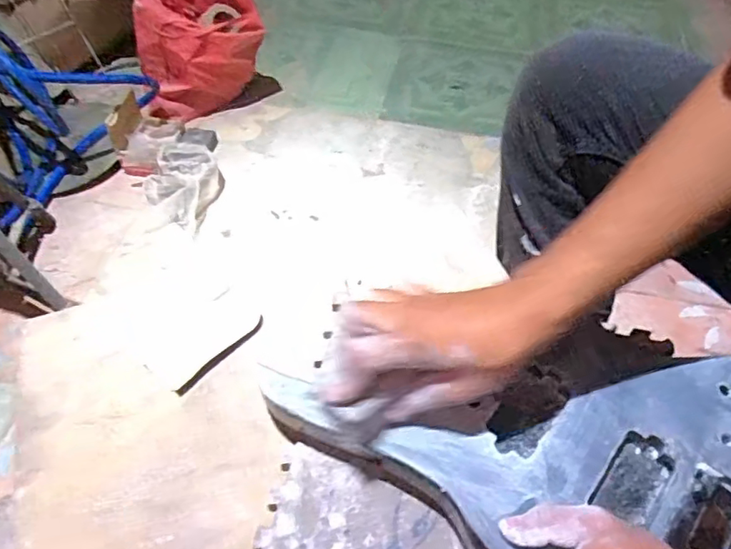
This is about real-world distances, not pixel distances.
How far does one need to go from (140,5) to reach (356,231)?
2.104 feet

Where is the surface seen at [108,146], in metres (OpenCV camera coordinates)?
(-0.533, -0.268, 1.199)

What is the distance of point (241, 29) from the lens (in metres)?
1.19

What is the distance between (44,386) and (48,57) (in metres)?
1.09

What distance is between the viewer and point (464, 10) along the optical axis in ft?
5.45

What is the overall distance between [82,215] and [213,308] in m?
0.36

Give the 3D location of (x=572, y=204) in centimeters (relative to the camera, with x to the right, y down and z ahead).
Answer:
(17.7, -6.0, 47.8)

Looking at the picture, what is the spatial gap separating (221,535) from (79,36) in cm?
124.4

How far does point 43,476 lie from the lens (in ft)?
1.47

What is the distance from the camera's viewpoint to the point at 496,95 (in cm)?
140.8

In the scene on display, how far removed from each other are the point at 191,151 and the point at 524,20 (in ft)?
3.75

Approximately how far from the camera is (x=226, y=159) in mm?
1229

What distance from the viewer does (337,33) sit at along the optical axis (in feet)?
5.13

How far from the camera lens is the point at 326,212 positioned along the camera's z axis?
1.17 m

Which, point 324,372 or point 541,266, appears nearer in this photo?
point 541,266

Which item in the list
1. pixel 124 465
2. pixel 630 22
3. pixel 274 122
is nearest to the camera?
pixel 124 465

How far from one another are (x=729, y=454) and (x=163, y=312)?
0.89m

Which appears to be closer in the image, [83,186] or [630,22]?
[83,186]

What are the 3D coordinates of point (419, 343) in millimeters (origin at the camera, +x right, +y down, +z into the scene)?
(35, 44, 370)

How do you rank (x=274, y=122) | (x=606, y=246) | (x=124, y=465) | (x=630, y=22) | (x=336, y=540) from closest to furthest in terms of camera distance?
(x=606, y=246) → (x=336, y=540) → (x=124, y=465) → (x=274, y=122) → (x=630, y=22)

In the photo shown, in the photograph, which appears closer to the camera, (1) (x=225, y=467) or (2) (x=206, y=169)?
(1) (x=225, y=467)

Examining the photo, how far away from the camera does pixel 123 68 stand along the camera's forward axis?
4.675ft

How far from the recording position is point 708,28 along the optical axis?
1748 mm
